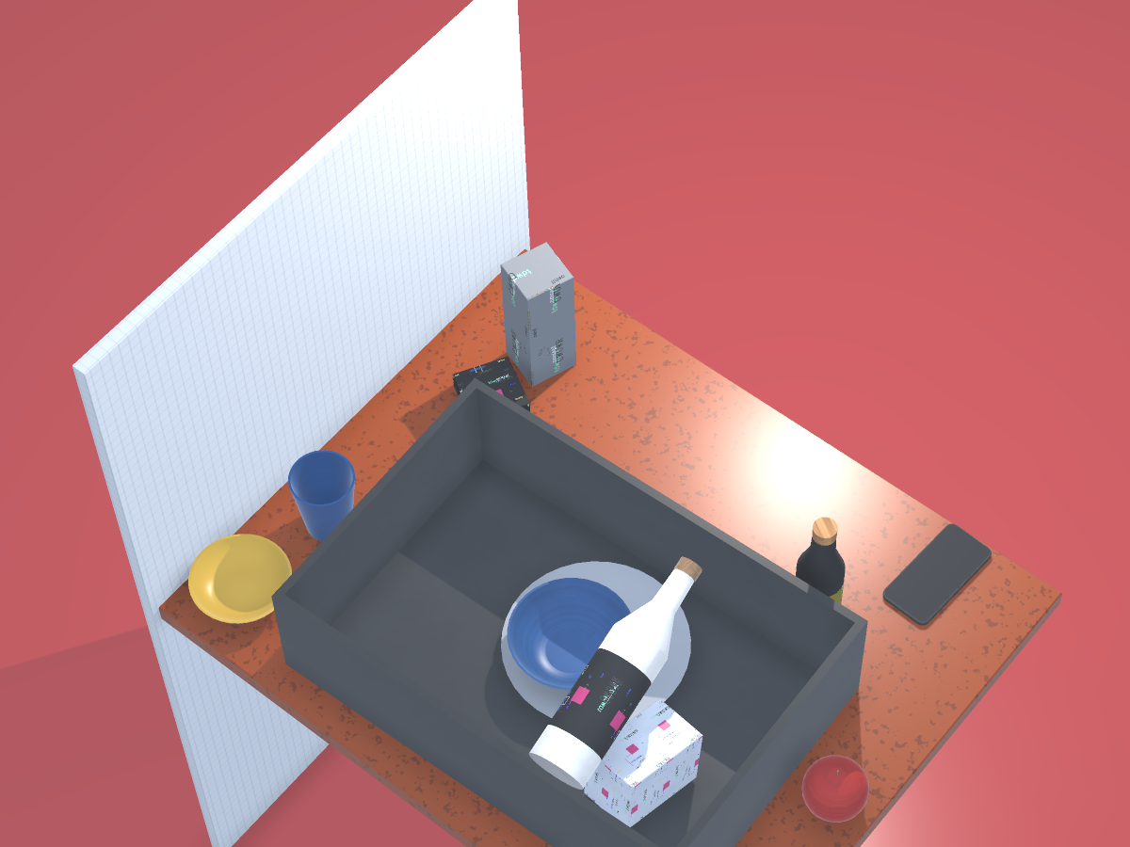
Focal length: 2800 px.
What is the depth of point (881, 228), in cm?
482.3
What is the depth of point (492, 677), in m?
3.52
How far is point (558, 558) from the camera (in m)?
3.62
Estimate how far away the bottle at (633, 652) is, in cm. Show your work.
Real span ~ 30.8 cm
Endpoints: (553, 775), (693, 562)
Span in pixels = sqrt((693 - 553)**2 + (775 - 562)**2) = 255 px
Distance from the camera = focal length * real span / span in pixels = 2800 * 30.8 / 255 = 338.2 cm
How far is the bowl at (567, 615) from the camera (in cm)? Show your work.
Real span ~ 14.6 cm
Endpoints: (524, 671), (594, 581)
Span in pixels = sqrt((594 - 524)**2 + (671 - 581)**2) = 114 px
Distance from the camera = focal length * real span / span in pixels = 2800 * 14.6 / 114 = 358.6 cm
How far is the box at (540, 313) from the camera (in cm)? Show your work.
Real span ~ 9.7 cm
Endpoints: (503, 316), (574, 312)
Span in pixels = sqrt((574 - 503)**2 + (316 - 312)**2) = 71 px
Distance from the camera = focal length * real span / span in pixels = 2800 * 9.7 / 71 = 382.5 cm
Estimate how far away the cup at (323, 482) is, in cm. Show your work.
Real span ~ 9.8 cm
Endpoints: (310, 453), (340, 522)
Span in pixels = sqrt((340 - 310)**2 + (522 - 453)**2) = 75 px
Distance from the camera = focal length * real span / span in pixels = 2800 * 9.8 / 75 = 365.9 cm
